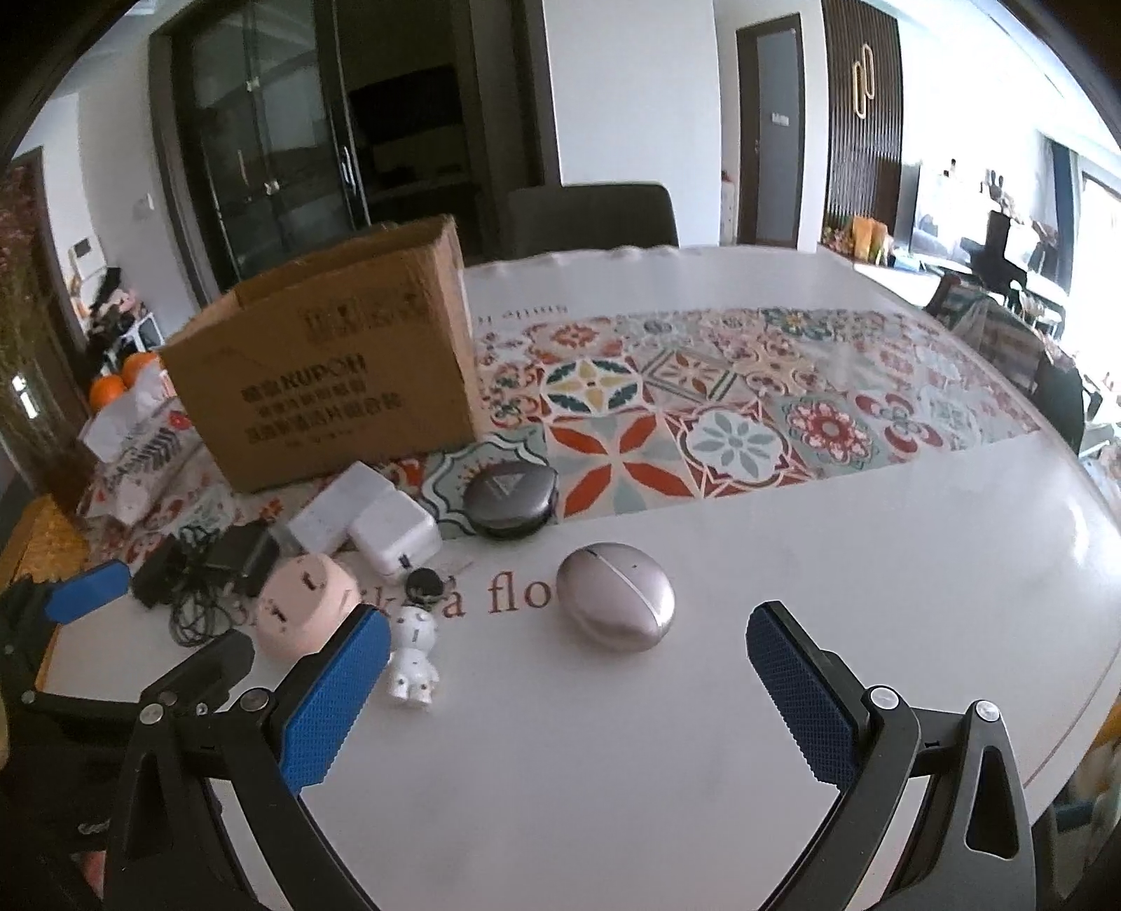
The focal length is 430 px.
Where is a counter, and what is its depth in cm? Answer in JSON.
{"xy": [632, 772], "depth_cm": 15.6}
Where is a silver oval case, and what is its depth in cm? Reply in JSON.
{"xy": [617, 607], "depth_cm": 19.0}
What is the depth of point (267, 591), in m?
0.198
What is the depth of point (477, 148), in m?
1.276
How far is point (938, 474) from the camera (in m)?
0.256
